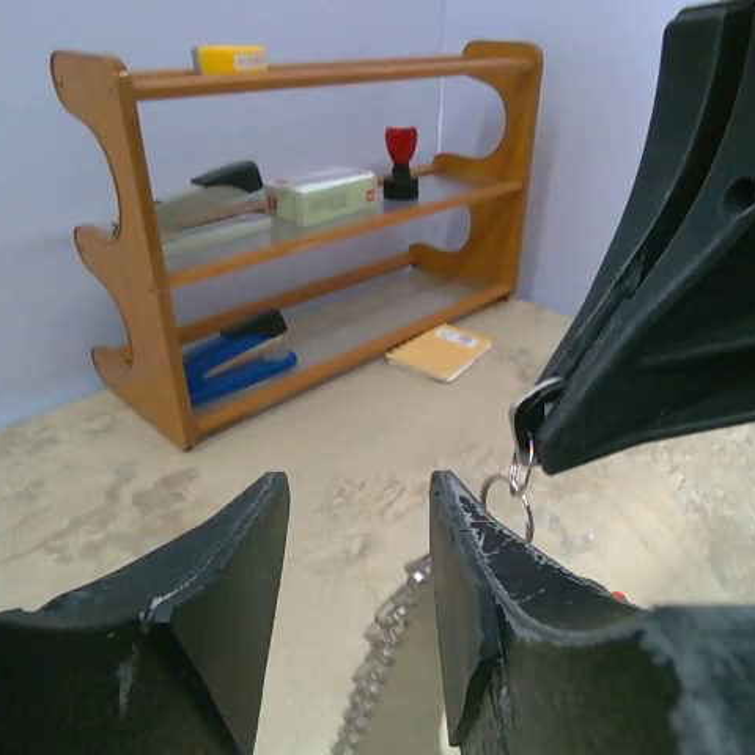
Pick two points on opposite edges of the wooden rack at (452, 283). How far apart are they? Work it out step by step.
True size ~ 28.9 cm
Edge pixels: (296, 64), (303, 388)
Size in the image = sqrt((303 - 296)**2 + (388 - 64)**2) = 324 px
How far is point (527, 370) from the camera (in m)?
0.668
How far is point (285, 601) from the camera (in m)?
0.402
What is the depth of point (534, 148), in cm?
78.3
